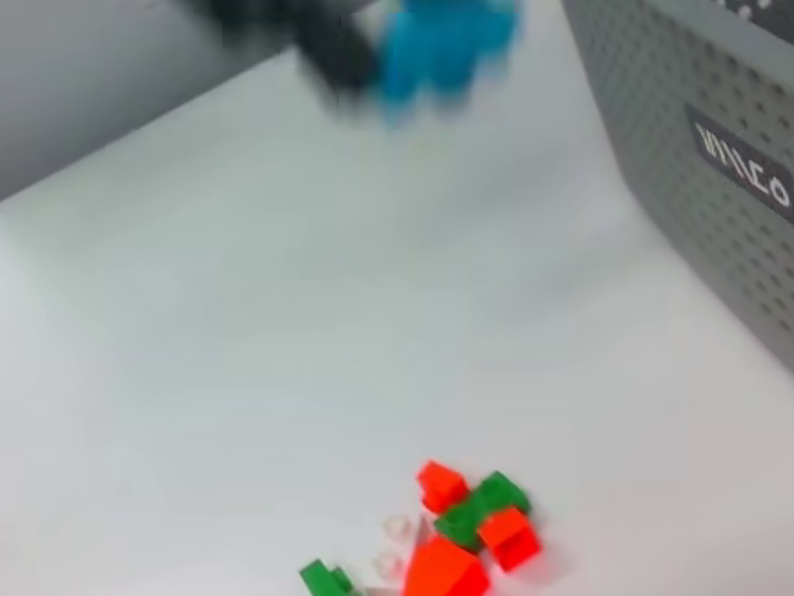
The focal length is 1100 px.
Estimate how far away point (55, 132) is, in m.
0.813
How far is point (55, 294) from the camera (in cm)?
64.7
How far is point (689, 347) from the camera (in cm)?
41.5
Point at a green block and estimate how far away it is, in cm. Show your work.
Position in the image: (496, 494)
Edge pixels: (450, 538), (518, 487)
Size in pixels = √((518 − 450)² + (538 − 487)²) = 85 px
Actual size ≈ 3.0 cm
Distance = focal length × actual size / size in pixels = 1100 × 3.0 / 85 = 38.8 cm
